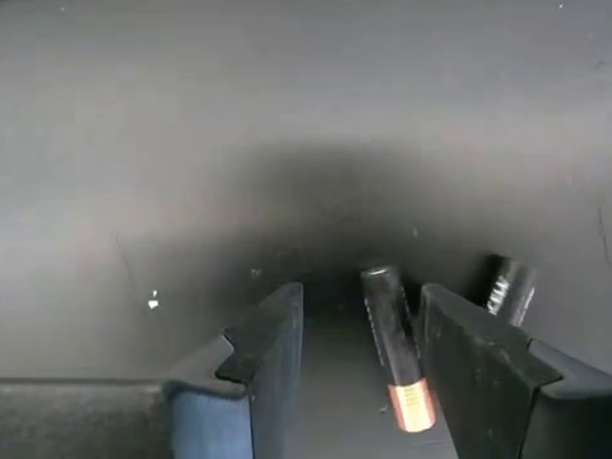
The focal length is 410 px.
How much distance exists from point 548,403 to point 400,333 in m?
0.05

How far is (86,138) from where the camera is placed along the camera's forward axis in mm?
110

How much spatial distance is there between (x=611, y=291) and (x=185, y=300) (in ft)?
0.38

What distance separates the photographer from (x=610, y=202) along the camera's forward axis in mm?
107

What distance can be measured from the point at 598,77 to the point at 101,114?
131 millimetres

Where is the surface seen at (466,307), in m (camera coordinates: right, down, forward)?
(0.034, 0.017, 0.086)

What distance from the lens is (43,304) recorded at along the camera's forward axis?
114mm

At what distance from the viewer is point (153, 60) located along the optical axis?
10.8cm

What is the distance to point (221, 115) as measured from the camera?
109 mm

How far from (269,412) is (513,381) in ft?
0.13

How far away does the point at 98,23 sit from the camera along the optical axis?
0.355ft

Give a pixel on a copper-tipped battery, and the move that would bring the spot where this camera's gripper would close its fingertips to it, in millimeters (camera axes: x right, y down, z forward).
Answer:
(390, 347), offset (7, 10, -4)

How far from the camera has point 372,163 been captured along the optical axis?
0.11 m

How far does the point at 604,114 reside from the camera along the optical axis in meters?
0.11

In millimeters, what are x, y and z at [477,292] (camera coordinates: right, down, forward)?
(47, 17, 110)
